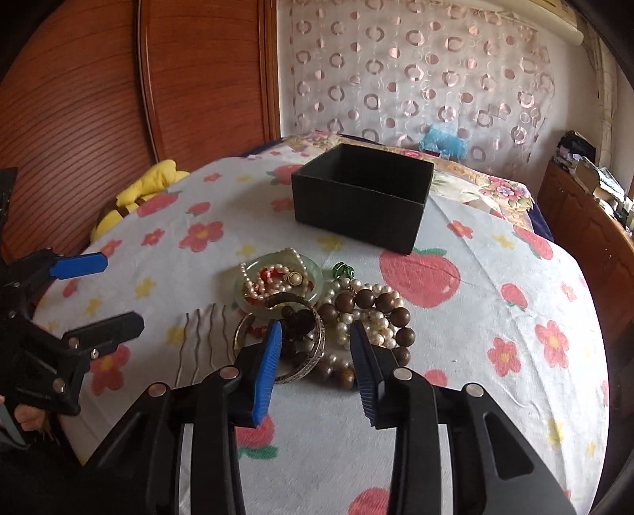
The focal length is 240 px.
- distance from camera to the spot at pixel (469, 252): 224 mm
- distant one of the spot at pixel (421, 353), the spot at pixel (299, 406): the spot at pixel (421, 353)
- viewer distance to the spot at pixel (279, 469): 99 mm
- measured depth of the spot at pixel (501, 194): 929 mm
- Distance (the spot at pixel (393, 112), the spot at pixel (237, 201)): 1927 mm
